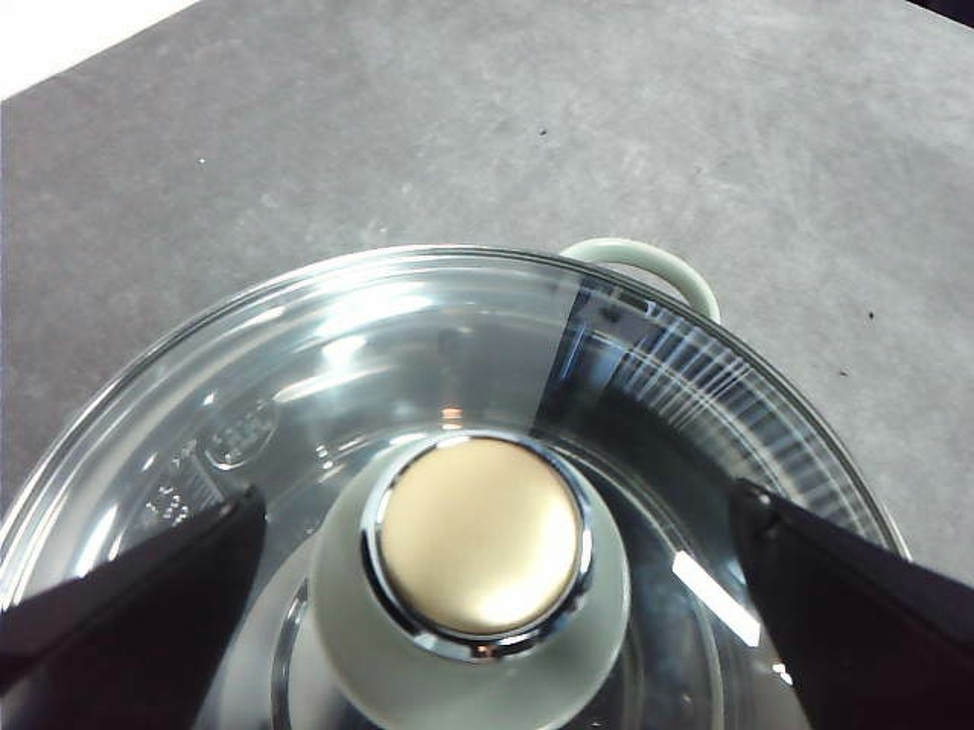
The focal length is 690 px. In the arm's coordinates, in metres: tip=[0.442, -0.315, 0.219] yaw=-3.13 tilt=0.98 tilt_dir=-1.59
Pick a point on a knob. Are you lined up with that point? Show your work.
Knob: at (480, 536)
Where the gripper would land, going straight down: (496, 517)
Gap right in the image ≈ -0.004 m
Gap up in the image ≈ -0.004 m
Image right, in the arm's axes = (cos(yaw), sin(yaw)) = (cos(-3.13), sin(-3.13)) = (-1.000, -0.012)
Image up, in the arm's axes = (-sin(yaw), cos(yaw)) = (0.012, -1.000)
Move = gap right * image right + gap up * image up = -0.004 * (-1.000, -0.012) + (-0.004) * (0.012, -1.000) = (0.004, 0.004) m
Goal = tip + move = (0.442, -0.315) + (0.004, 0.004) = (0.446, -0.311) m
Length of the move = sqrt(0.004^2 + 0.004^2) = 0.006 m
Lined up (within 0.02 m)? 0.006 < 0.02, so yes
